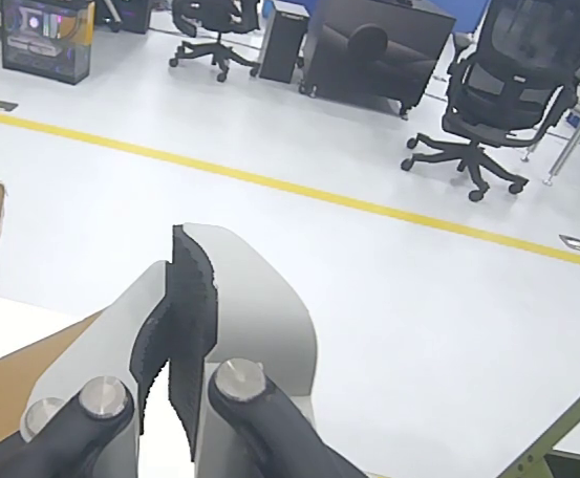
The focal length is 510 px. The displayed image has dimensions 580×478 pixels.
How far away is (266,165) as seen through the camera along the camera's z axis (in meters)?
2.521

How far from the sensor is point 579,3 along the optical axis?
2314 millimetres

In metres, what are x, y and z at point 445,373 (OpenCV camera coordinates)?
(0.475, 0.423, 1.648)

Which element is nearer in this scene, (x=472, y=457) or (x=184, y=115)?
(x=472, y=457)

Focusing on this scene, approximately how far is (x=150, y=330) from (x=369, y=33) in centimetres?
335.6

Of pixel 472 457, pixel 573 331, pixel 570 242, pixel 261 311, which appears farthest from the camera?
pixel 570 242

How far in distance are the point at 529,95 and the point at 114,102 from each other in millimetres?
2059

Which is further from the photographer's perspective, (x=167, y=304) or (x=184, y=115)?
(x=184, y=115)

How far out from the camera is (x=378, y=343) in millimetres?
1674

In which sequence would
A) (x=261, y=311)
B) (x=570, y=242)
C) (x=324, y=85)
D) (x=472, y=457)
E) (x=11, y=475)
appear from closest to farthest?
(x=11, y=475), (x=261, y=311), (x=472, y=457), (x=570, y=242), (x=324, y=85)

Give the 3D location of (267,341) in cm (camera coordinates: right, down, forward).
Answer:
(-0.5, 2.0, 9.9)

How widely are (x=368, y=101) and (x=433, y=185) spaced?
1.024 m

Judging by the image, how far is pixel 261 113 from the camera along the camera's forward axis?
9.939ft

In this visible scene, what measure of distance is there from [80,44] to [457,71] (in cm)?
197.9

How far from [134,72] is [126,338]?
328.9cm

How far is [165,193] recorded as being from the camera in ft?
6.742

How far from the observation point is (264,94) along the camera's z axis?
3.301m

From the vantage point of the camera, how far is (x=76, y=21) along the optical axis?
8.471ft

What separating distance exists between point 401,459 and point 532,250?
1514mm

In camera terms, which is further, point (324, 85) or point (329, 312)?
point (324, 85)

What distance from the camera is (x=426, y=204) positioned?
257.9 cm

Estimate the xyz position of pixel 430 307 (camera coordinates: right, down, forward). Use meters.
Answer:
(0.495, 0.252, 1.919)

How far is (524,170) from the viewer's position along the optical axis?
325.3 centimetres
